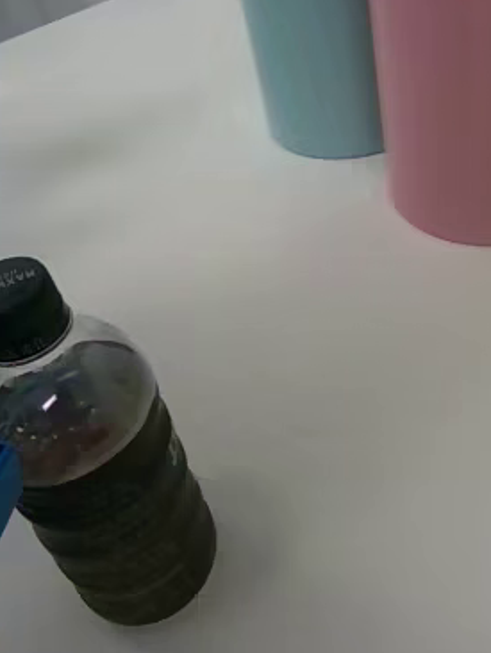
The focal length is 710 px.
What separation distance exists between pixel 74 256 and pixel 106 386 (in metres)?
0.311

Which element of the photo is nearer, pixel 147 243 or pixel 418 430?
pixel 418 430

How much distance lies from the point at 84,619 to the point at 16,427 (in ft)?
0.453

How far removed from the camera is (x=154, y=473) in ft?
0.903

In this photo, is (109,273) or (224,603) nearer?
(224,603)

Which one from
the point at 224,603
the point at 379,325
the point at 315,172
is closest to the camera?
the point at 224,603

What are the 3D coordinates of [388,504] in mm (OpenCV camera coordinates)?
(70, 86, 348)

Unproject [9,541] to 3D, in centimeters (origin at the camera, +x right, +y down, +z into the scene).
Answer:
(-12.0, 10.9, 37.5)

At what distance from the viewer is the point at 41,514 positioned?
0.868ft

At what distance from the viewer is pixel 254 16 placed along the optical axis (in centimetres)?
51.0

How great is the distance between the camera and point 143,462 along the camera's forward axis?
26.7 centimetres

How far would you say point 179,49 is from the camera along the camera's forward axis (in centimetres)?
79.3

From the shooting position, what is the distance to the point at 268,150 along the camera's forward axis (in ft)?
1.961

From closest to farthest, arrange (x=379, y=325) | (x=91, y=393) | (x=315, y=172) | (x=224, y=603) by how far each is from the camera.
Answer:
(x=91, y=393)
(x=224, y=603)
(x=379, y=325)
(x=315, y=172)

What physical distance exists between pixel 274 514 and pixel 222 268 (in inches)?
7.76

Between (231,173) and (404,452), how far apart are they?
11.98 inches

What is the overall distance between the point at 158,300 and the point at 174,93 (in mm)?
319

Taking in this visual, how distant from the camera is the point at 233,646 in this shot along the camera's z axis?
0.316 metres

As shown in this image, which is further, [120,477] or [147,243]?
[147,243]

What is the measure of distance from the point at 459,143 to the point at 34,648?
1.148 ft

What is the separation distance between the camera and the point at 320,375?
1.355 feet

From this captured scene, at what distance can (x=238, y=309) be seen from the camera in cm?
46.4

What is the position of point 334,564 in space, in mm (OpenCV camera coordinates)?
(41, 109, 332)
